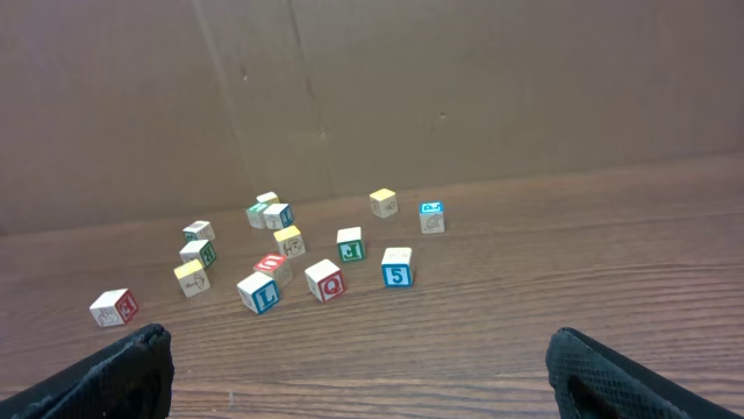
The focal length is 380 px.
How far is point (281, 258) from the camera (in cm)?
44.0
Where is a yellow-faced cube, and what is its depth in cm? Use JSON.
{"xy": [291, 243], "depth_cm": 49.0}
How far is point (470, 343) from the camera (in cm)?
31.8
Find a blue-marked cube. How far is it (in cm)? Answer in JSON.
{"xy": [399, 255], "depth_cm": 40.4}
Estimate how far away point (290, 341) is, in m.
0.36
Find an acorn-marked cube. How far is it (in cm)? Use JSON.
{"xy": [114, 307], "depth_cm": 42.0}
